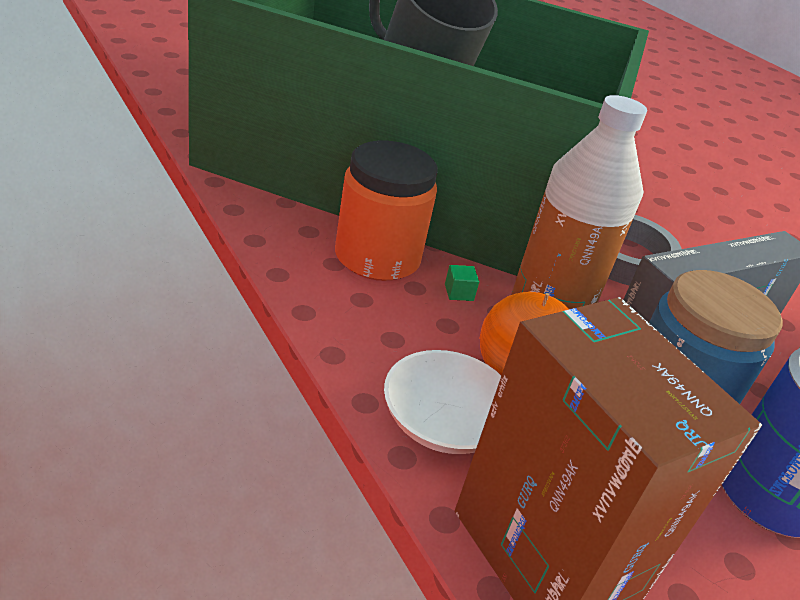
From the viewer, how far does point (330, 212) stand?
70.8 centimetres

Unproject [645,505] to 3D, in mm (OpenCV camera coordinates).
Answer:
(107, 90, 325)

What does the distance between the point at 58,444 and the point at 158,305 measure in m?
0.404

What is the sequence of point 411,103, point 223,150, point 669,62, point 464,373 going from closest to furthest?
point 464,373 < point 411,103 < point 223,150 < point 669,62

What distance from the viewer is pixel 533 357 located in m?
0.362

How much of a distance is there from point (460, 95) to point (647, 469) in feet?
1.250

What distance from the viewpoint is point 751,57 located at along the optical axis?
138.5 centimetres

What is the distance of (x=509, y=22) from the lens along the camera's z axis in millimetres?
802

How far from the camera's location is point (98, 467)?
1.244 meters

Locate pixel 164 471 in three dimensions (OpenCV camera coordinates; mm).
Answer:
(-400, 291, 1260)

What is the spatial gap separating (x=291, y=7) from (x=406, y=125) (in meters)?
0.275

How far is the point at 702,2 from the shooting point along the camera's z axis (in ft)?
4.836

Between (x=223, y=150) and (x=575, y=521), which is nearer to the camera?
(x=575, y=521)

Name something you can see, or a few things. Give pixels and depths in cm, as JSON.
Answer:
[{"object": "box", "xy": [596, 456], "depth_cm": 33.5}, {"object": "bowl", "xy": [441, 399], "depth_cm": 52.9}]

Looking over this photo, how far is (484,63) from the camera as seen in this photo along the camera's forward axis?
0.835m

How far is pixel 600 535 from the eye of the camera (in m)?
0.342

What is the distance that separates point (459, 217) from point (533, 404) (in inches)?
12.64

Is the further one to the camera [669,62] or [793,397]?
[669,62]
